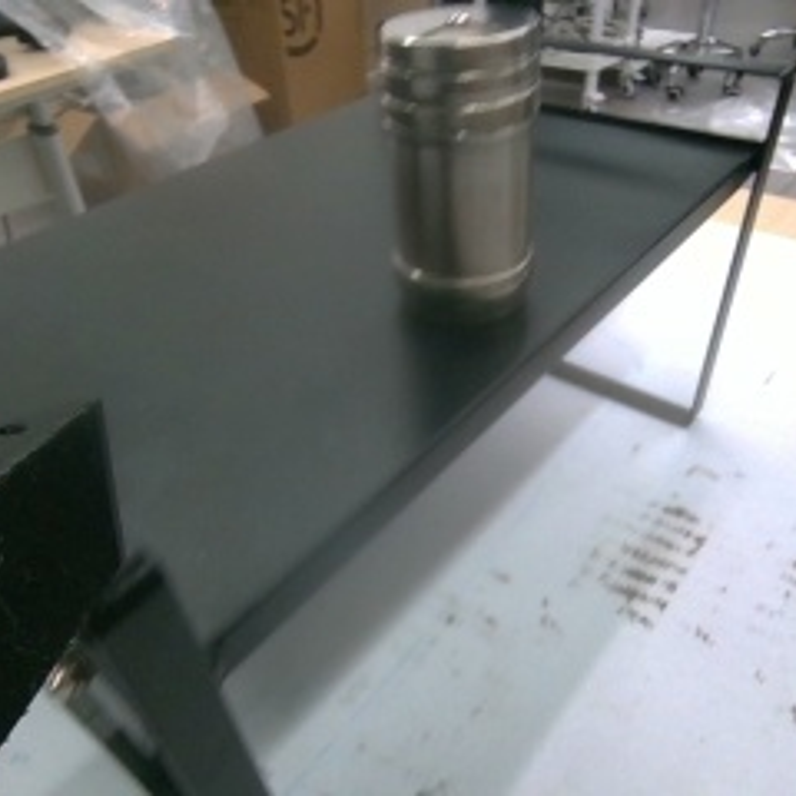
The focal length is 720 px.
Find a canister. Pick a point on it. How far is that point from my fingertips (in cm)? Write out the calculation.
Where the fingertips would meet: pixel (457, 446), depth ~ 11.4 cm
Canister: pixel (459, 157), depth ~ 18.2 cm
Forward = object depth - fingertip depth = 18.2 - 11.4 = 6.8 cm
Right of the fingertips ~ 0.6 cm
Down from the fingertips ~ -6.8 cm
Distance = sqrt(forward**2 + right**2 + down**2) = sqrt(6.8**2 + 0.6**2 + (-6.8)**2) = 9.6 cm
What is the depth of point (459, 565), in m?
0.329
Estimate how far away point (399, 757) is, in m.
0.264
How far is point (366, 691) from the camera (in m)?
0.285
